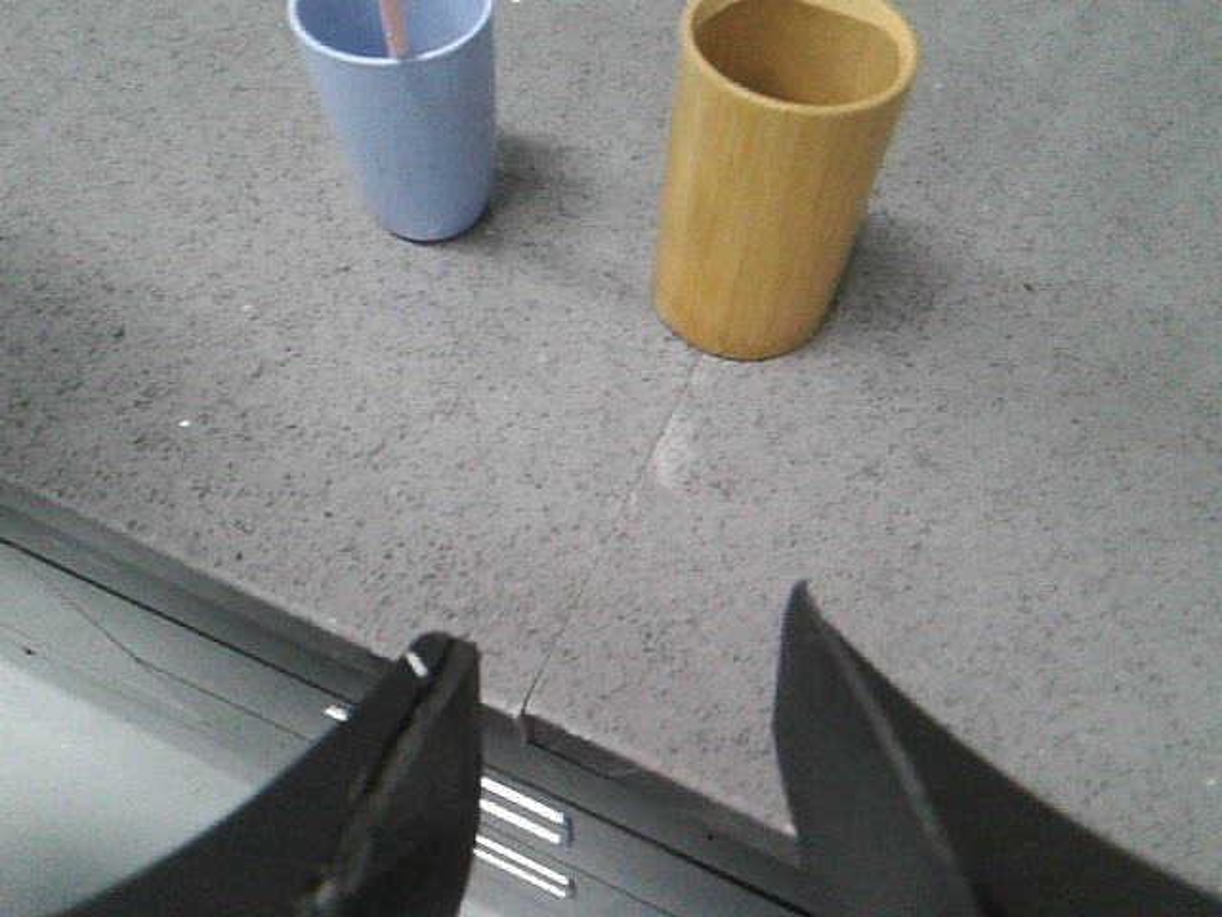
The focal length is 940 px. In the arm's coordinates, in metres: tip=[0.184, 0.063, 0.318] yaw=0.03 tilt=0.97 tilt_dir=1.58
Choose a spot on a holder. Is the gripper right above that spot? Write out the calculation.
Holder: pixel (779, 172)
Going straight down, the gripper lands: below the image
Offset right in the image ≈ 0.060 m
Offset up in the image ≈ 0.216 m
Image right, in the arm's axes = (cos(yaw), sin(yaw)) = (cos(0.03), sin(0.03)) = (1.000, 0.030)
Image up, in the arm's axes = (-sin(yaw), cos(yaw)) = (-0.030, 1.000)
Move = offset right × image right + offset up × image up = 0.060 × (1.000, 0.030) + 0.216 × (-0.030, 1.000) = (0.054, 0.218) m
Goal = tip + move = (0.184, 0.063) + (0.054, 0.218) = (0.238, 0.281) m
Distance to move = √(0.054² + 0.218²) = 0.225 m
Lined up (within 0.02 m)? 0.225 ≥ 0.02, so no
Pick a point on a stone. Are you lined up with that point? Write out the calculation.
Stone: pixel (629, 507)
Going straight down, the gripper lands: below the image
Offset right in the image ≈ 0.008 m
Offset up in the image ≈ 0.148 m
Image right, in the arm's axes = (cos(yaw), sin(yaw)) = (cos(0.03), sin(0.03)) = (1.000, 0.030)
Image up, in the arm's axes = (-sin(yaw), cos(yaw)) = (-0.030, 1.000)
Move = offset right × image right + offset up × image up = 0.008 × (1.000, 0.030) + 0.148 × (-0.030, 1.000) = (0.004, 0.148) m
Goal = tip + move = (0.184, 0.063) + (0.004, 0.148) = (0.188, 0.211) m
Distance to move = √(0.004² + 0.148²) = 0.148 m
Lined up (within 0.02 m)? 0.148 ≥ 0.02, so no
